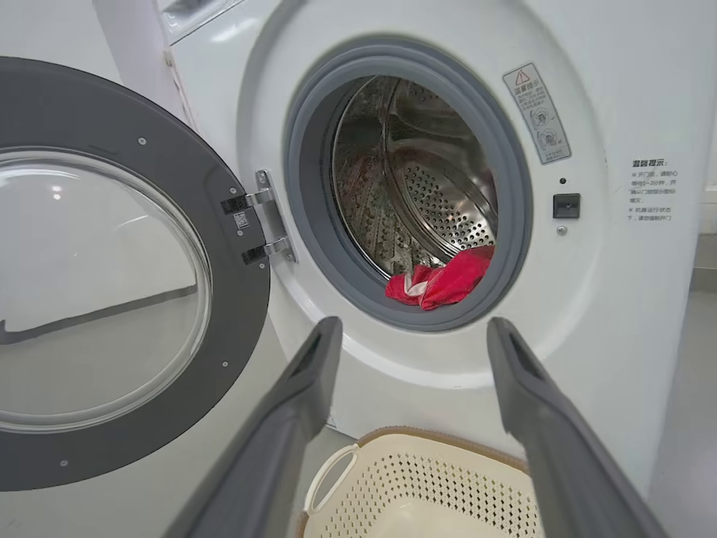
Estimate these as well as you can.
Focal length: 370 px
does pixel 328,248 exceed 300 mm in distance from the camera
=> yep
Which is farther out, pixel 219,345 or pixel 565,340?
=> pixel 219,345
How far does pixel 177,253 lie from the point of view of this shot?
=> 469 mm
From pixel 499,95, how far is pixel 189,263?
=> 401 mm
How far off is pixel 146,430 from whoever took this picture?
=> 477 mm
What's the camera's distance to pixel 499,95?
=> 296 mm
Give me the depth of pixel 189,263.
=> 478 mm
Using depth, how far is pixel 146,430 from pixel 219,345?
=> 129 mm
